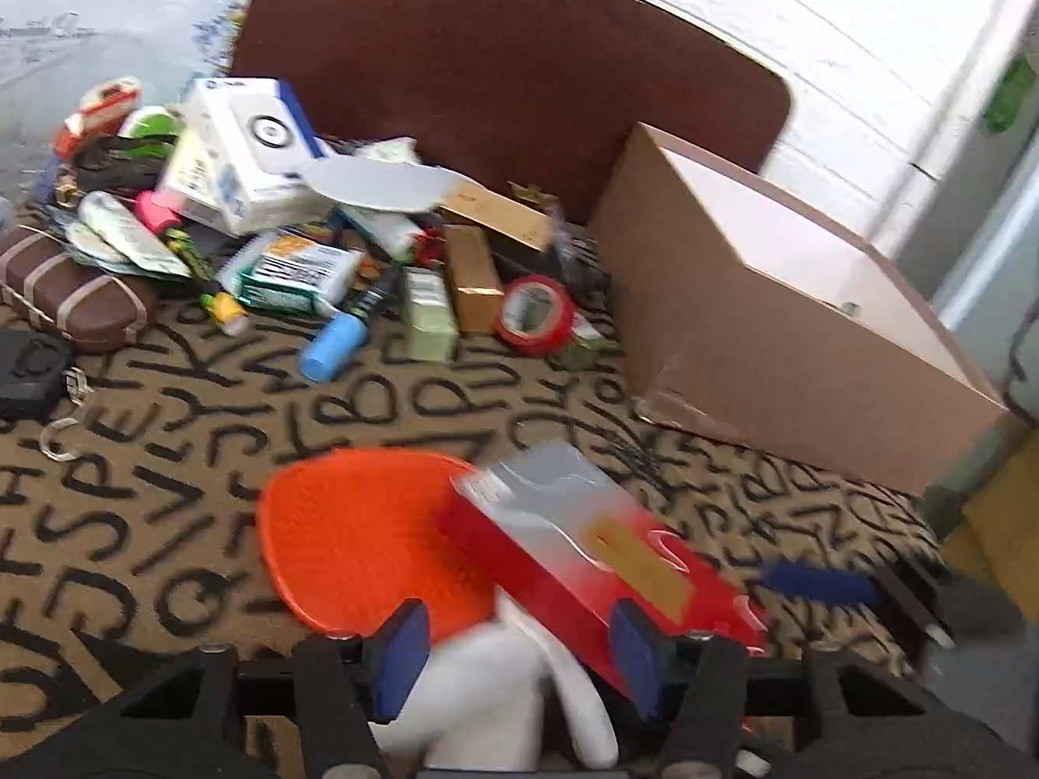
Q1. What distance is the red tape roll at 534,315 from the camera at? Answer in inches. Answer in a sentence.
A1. The red tape roll at 534,315 is at a depth of 13.8 inches.

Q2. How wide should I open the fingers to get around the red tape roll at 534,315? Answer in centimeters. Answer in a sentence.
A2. The breadth of the red tape roll at 534,315 is about 4.6 centimeters.

